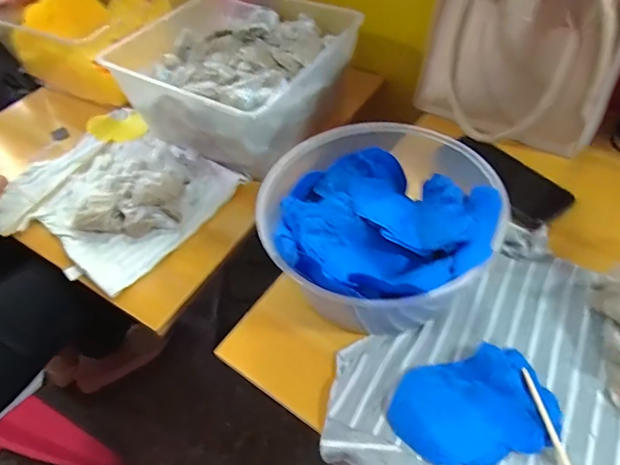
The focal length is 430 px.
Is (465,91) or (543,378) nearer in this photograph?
(543,378)

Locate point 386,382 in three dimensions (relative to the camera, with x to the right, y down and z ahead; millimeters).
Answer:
(69, 137, 394)

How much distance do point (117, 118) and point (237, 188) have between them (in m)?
0.324

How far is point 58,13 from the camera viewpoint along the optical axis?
0.885 meters

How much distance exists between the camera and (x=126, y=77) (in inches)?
25.32

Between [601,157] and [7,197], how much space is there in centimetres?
86.0

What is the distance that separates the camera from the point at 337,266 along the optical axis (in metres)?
0.419

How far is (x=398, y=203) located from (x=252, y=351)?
229 mm

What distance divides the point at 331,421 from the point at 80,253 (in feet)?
1.383

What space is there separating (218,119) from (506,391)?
1.527ft

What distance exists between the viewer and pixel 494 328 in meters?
0.423

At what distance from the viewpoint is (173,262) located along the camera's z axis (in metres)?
0.586

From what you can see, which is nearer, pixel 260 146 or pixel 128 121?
pixel 260 146

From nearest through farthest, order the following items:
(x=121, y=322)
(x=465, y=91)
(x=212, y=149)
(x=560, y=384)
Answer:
(x=560, y=384)
(x=465, y=91)
(x=212, y=149)
(x=121, y=322)

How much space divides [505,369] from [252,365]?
0.238 metres

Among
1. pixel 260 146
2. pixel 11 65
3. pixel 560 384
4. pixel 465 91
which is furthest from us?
pixel 11 65

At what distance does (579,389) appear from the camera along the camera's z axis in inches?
14.97

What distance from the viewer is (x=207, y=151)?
2.188ft

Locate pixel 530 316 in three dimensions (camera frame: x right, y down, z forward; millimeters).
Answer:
(219, 83, 429)

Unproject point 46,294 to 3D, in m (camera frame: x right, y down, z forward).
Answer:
(-0.377, 0.088, 0.622)

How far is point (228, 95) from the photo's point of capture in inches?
24.48

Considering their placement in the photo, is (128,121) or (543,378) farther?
(128,121)

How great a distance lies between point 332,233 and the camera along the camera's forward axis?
455mm
